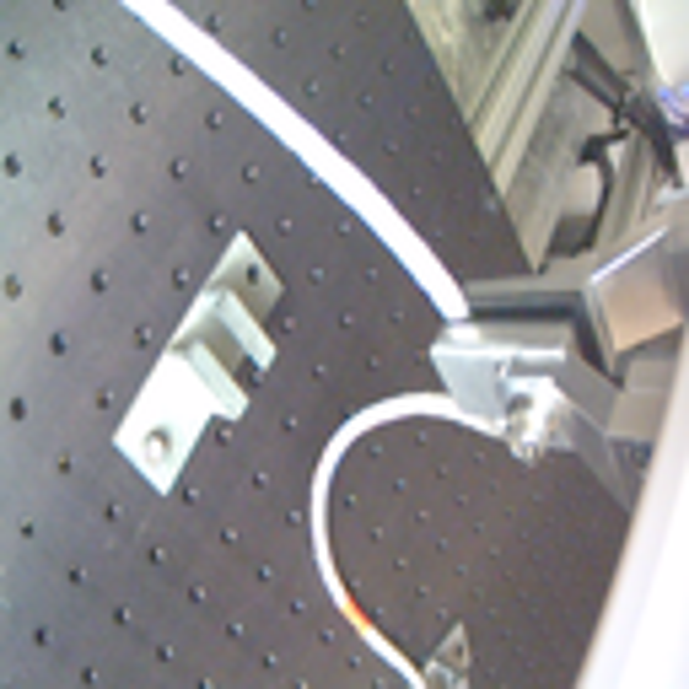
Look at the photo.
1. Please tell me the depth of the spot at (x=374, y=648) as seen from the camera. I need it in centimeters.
30.2
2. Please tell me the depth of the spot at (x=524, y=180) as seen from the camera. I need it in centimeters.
60.8
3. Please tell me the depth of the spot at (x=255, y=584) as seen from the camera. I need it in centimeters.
25.6
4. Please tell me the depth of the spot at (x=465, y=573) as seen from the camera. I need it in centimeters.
35.0
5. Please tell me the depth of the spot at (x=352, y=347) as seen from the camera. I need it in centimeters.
28.9
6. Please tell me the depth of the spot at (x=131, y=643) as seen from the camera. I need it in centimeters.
21.8
